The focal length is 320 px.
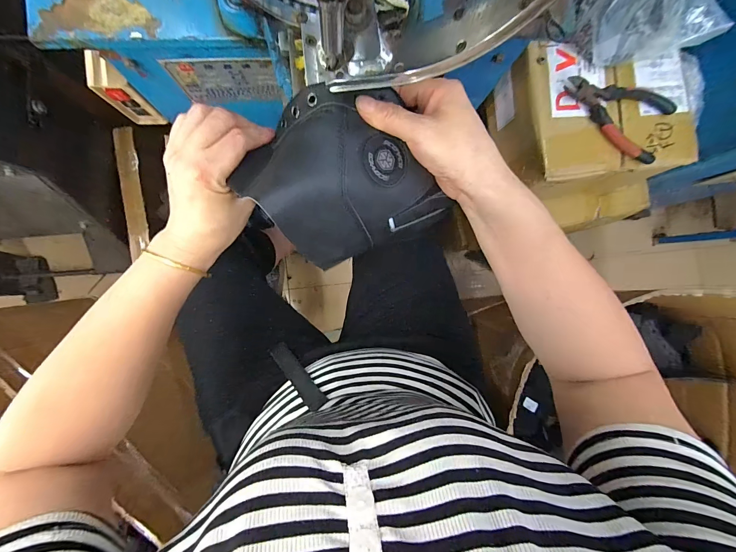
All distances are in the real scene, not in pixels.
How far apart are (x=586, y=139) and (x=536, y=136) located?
0.07 meters

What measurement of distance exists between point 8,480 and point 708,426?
124.5 centimetres

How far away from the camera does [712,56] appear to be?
479 mm

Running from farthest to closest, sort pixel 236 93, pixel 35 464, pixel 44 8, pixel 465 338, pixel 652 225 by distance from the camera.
pixel 652 225, pixel 465 338, pixel 236 93, pixel 44 8, pixel 35 464

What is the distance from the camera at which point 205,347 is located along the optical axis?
478 mm

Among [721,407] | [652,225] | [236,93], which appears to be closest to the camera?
[236,93]

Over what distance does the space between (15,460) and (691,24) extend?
2.555 ft

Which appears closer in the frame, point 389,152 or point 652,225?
point 389,152

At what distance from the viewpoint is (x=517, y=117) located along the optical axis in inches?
18.27

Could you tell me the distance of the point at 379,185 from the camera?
254 millimetres

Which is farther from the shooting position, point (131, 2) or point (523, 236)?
point (131, 2)

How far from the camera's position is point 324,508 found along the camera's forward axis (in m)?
0.18

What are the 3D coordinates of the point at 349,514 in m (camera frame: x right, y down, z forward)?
(-0.010, 0.133, 0.178)

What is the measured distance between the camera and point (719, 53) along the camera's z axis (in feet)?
1.54

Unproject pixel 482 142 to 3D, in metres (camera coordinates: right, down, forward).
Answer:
(0.081, -0.095, 0.227)

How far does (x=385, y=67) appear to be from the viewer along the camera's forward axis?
0.21m

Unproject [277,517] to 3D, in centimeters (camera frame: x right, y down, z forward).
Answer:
(-5.0, 13.3, 17.6)

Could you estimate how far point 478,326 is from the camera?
50.2 centimetres

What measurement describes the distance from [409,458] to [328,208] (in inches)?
7.15

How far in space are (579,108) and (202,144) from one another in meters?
0.47

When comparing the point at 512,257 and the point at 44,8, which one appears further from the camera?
the point at 44,8

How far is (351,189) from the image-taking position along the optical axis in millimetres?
242

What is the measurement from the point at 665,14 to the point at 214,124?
52.3 cm
